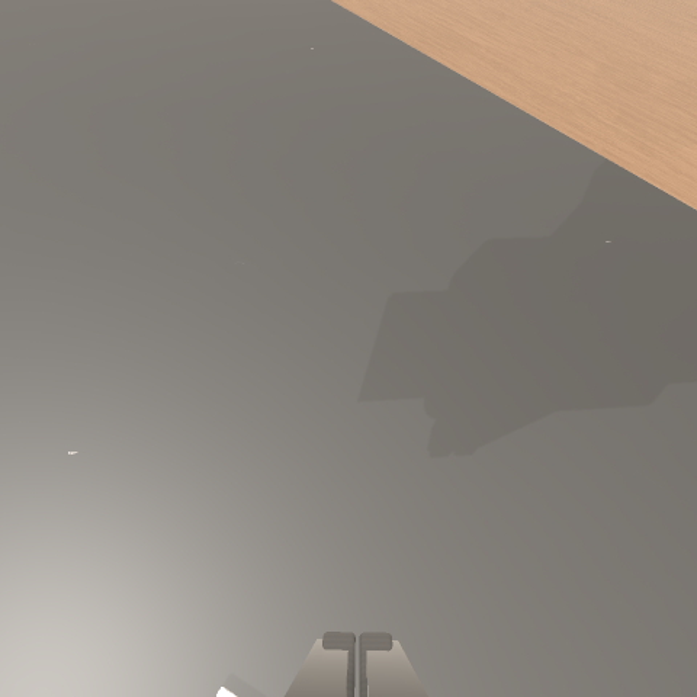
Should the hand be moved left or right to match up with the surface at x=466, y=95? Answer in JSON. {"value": "right"}
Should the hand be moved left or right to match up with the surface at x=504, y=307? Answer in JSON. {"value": "right"}
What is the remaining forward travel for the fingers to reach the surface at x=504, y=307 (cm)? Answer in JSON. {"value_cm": 17.7}
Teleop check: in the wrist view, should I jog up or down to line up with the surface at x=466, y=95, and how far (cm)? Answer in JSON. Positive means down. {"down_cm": -23.1}
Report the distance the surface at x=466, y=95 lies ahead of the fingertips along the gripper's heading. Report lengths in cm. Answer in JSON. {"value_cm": 34.8}
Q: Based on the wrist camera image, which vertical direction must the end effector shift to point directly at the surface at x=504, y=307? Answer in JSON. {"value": "up"}
